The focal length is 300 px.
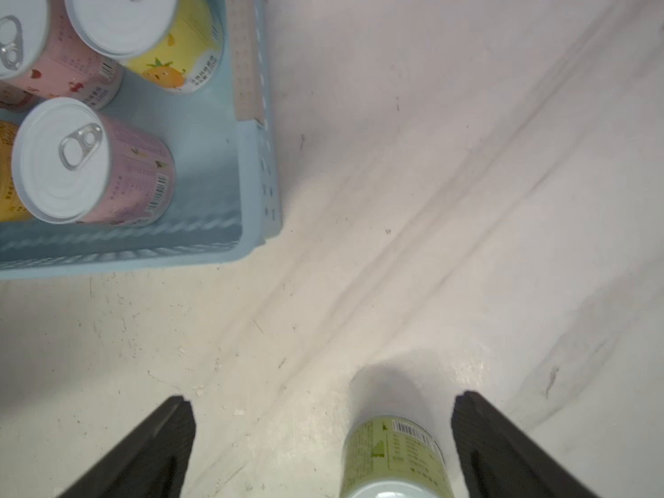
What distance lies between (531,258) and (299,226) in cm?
16.3

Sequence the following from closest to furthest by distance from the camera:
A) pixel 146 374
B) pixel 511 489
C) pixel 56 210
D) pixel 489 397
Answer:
pixel 511 489 < pixel 56 210 < pixel 489 397 < pixel 146 374

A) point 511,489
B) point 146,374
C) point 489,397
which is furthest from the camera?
point 146,374

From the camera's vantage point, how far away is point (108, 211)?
7.77 inches

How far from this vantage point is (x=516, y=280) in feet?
0.70

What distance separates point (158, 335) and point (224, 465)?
0.372 feet

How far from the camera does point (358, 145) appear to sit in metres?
0.22

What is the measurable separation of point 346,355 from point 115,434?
0.716ft

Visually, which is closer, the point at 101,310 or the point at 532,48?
the point at 532,48

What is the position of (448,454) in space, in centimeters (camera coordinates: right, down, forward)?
(8.3, 13.7, 22.5)

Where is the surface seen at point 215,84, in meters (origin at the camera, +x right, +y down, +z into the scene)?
(-0.093, -0.122, 0.233)

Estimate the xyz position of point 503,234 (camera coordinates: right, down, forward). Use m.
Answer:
(0.118, -0.010, 0.212)

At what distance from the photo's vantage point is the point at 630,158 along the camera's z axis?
7.87 inches

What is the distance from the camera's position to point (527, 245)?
0.692ft

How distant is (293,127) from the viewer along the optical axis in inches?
8.99

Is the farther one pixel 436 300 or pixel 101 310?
pixel 101 310

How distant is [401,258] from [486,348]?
0.270 ft

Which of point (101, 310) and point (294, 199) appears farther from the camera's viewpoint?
point (101, 310)

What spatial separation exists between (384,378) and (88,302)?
0.857ft

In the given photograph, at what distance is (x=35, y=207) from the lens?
191mm

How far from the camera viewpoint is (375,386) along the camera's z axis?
229 mm

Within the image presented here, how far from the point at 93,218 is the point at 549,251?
0.31 meters

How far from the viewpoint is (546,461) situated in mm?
69
